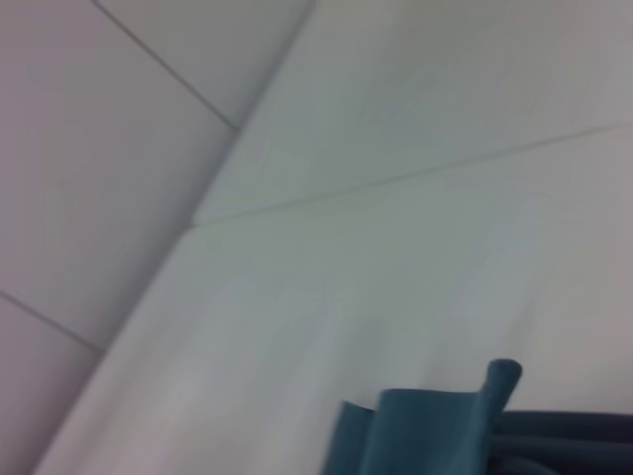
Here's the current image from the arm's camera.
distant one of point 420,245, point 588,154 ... point 420,245
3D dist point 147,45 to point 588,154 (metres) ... 0.682
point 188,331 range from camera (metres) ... 0.652
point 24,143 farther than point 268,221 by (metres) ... 0.107
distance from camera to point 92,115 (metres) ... 0.827
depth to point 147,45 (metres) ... 0.871
